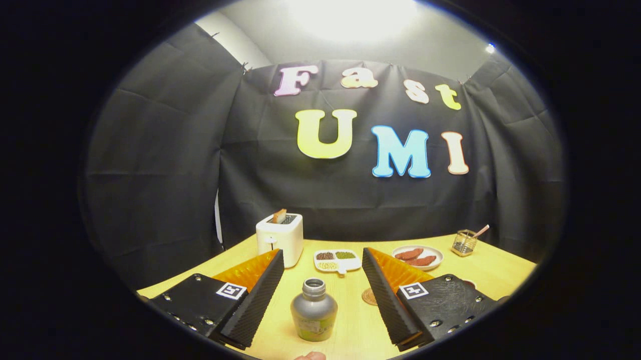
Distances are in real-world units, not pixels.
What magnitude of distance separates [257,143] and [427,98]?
3.651 ft

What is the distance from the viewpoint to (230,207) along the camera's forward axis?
2.498ft

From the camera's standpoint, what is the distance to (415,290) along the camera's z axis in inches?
2.46

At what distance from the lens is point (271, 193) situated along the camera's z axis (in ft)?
2.50

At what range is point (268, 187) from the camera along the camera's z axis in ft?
2.49

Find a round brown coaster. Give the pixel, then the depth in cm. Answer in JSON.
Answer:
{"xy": [369, 296], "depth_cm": 29.2}

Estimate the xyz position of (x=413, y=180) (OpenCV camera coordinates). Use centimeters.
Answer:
(44.5, -3.6, 74.7)

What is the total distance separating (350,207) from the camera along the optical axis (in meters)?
0.75

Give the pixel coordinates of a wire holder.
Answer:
(464, 242)

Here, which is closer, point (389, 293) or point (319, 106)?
point (389, 293)

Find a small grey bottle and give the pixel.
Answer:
(314, 310)

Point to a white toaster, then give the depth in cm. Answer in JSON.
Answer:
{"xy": [279, 237], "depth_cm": 40.4}

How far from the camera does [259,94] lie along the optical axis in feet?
2.65

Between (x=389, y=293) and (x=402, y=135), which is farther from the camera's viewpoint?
(x=402, y=135)

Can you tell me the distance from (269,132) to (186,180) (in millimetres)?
510

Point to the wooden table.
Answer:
(350, 330)

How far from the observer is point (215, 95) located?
66.1cm

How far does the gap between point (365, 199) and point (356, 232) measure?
0.18 m

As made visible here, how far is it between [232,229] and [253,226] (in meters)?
0.14

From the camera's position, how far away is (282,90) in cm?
81.8

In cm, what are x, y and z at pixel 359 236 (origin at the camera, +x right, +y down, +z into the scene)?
(16.4, 27.2, 73.7)

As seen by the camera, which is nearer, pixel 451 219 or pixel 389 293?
pixel 389 293
